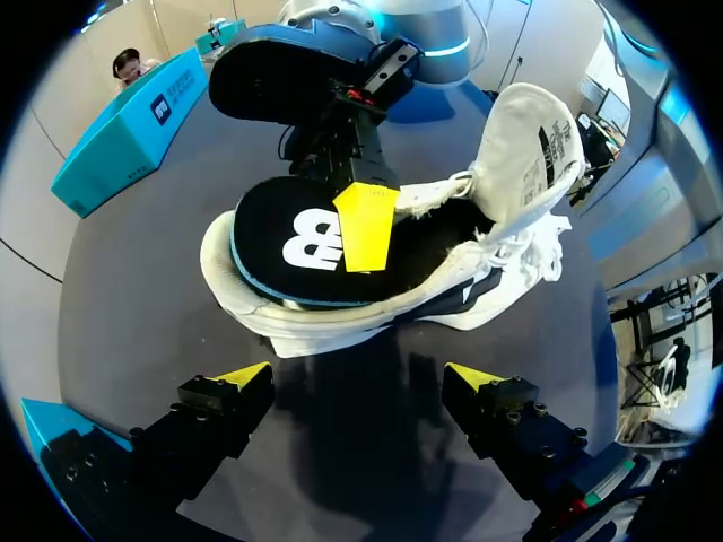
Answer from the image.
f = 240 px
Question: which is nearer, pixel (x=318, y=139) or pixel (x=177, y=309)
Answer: Pixel (x=318, y=139)

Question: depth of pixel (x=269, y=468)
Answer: 5.7 in

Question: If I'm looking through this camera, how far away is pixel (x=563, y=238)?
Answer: 8.9 in

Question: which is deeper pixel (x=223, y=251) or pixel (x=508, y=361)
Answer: Pixel (x=508, y=361)

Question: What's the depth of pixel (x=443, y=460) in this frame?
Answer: 5.9 in

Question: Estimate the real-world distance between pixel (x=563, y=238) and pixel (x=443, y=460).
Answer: 11.5 in

